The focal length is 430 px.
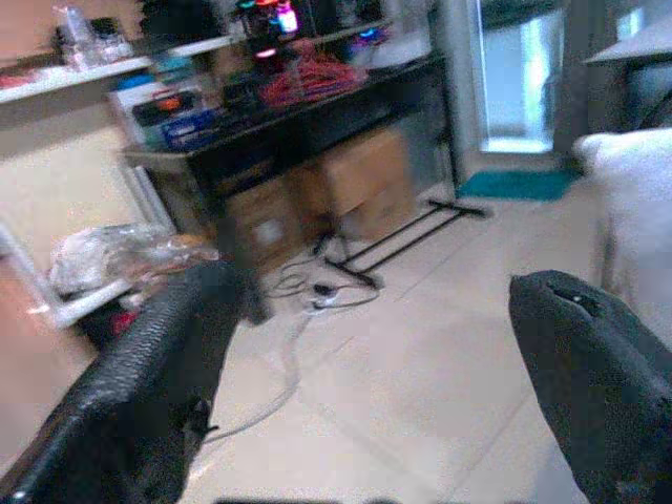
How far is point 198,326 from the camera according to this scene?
2.94 inches

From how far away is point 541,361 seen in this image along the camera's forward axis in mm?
89

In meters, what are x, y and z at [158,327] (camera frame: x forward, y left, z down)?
(0.067, 0.029, 0.012)

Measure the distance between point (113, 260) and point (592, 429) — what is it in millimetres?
1570

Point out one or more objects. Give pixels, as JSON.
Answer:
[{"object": "tiled floor", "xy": [420, 378]}]

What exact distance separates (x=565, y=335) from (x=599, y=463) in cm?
2.2

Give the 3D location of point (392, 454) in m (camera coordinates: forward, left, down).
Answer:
(1.004, -0.118, 0.477)

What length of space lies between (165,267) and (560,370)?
1.40 meters

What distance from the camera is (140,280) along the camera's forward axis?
1.37 m

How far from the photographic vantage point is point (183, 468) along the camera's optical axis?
7.1 centimetres

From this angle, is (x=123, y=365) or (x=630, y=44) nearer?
(x=123, y=365)

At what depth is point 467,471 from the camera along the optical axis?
0.93 metres

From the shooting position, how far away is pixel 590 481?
75mm

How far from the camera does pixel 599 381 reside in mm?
70

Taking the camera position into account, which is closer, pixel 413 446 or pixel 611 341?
pixel 611 341

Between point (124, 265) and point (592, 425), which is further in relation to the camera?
point (124, 265)

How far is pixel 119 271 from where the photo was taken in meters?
1.40
